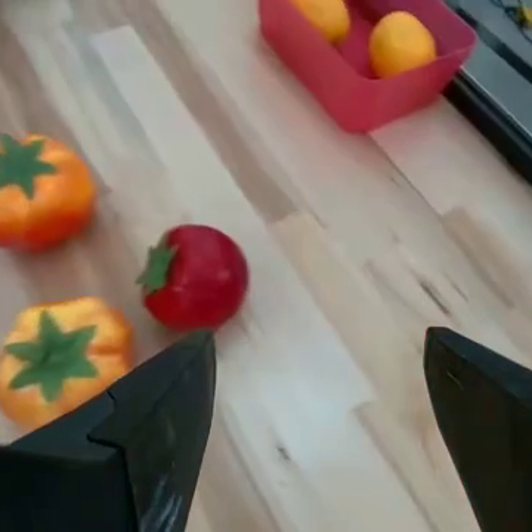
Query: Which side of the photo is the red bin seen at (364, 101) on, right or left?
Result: right
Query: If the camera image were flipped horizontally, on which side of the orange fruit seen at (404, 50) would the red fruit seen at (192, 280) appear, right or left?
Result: right
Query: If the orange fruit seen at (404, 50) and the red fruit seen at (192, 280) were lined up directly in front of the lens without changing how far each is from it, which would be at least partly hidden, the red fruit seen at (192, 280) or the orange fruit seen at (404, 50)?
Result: the orange fruit
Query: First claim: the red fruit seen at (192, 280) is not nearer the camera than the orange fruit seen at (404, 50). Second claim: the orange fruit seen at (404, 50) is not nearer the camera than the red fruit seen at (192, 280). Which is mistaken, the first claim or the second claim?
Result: the first claim
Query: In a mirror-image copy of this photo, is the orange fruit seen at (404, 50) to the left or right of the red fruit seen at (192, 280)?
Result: left
